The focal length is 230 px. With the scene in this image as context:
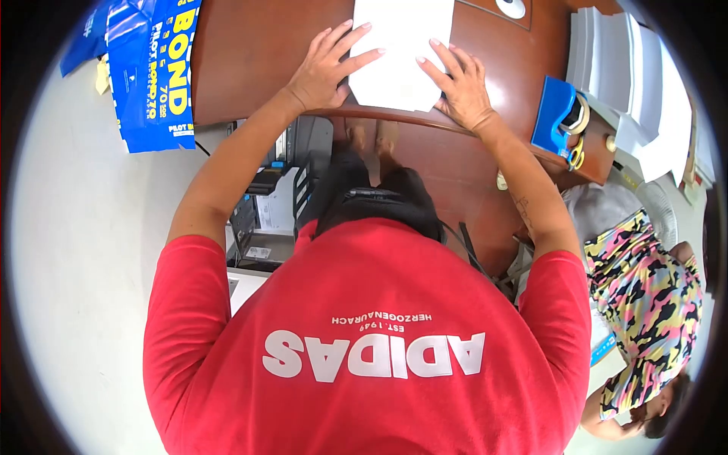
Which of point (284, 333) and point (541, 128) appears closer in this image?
point (284, 333)

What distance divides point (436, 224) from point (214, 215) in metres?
0.341

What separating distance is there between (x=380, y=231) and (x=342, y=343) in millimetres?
168

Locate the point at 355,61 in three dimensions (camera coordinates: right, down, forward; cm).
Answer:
(-1.8, -25.0, 25.4)

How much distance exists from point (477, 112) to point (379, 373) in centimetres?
38.5

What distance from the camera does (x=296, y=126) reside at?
0.724 m

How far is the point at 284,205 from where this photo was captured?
0.884 m

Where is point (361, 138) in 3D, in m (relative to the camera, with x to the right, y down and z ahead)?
(-0.027, -0.464, 1.003)

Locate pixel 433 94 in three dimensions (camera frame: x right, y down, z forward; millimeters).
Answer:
(101, -223, 296)

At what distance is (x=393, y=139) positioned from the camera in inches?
43.34

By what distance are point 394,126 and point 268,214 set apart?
72.9 cm

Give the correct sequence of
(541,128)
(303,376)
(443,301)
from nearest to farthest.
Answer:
1. (303,376)
2. (443,301)
3. (541,128)

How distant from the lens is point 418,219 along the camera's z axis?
0.375m

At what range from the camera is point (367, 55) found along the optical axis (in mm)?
250

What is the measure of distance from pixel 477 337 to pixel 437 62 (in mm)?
367

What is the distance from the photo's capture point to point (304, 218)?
51.6cm

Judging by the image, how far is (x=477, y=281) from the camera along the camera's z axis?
0.221 metres

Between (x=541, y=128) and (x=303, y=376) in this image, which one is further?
(x=541, y=128)

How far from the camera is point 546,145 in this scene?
0.326 m

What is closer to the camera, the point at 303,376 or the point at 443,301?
the point at 303,376

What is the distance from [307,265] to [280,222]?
2.351 feet

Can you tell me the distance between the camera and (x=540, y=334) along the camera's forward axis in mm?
166

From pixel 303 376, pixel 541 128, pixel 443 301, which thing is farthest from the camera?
pixel 541 128
